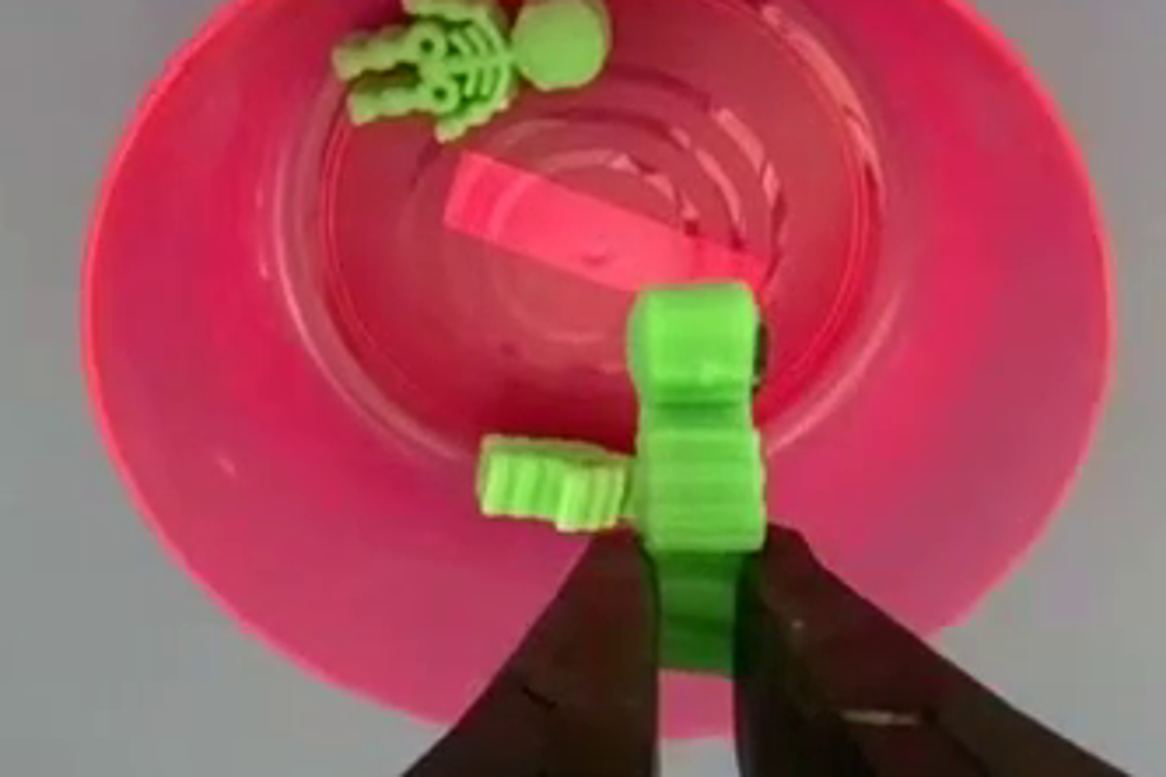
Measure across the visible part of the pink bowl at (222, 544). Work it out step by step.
Actual span ≈ 11.1 cm
Edges: (84, 370), (1091, 193)
Span in pixels = sqrt((1091 - 84)^2 + (370 - 193)^2) = 1022 px
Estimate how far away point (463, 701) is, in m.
0.167
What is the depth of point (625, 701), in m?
0.072
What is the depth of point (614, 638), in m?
0.081
